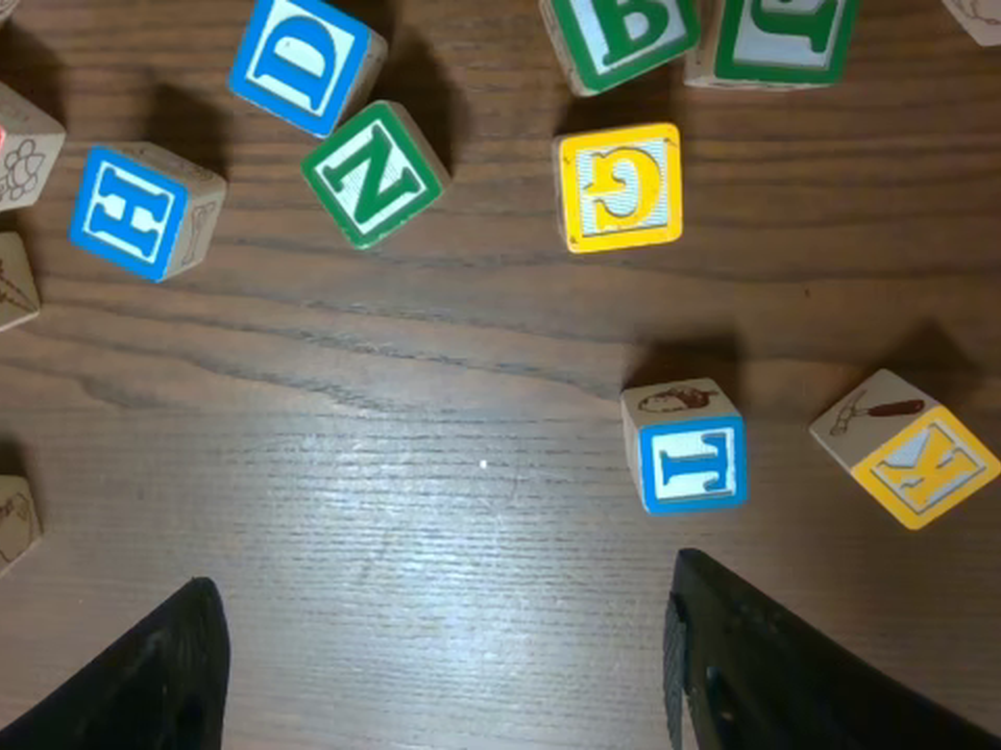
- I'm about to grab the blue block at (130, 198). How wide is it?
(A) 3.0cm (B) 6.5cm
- A
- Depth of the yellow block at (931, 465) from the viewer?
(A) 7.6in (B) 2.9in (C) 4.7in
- A
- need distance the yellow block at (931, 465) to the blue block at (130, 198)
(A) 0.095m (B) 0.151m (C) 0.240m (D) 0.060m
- C
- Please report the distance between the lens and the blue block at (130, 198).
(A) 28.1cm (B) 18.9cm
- B
